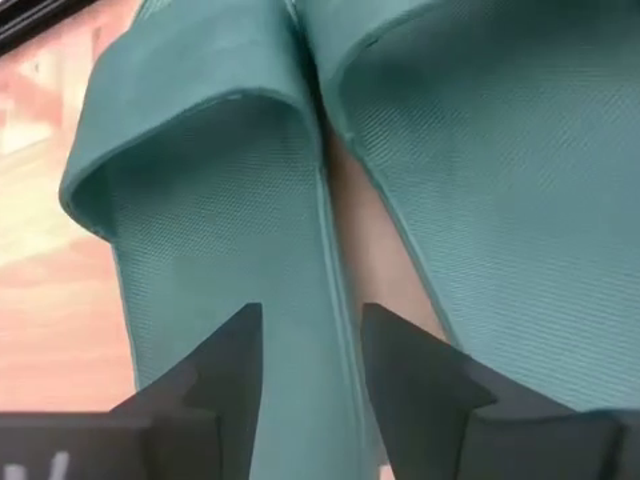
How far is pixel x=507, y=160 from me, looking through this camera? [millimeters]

Roughly 143 millimeters from the viewpoint.

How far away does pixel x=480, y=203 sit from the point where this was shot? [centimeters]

14.2 centimeters or so.

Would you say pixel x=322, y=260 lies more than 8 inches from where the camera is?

no

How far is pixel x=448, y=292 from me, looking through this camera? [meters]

The depth is 0.136 meters.

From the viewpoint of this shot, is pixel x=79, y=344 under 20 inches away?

yes

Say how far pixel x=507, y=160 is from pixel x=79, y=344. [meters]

Best guess: 0.199 meters.

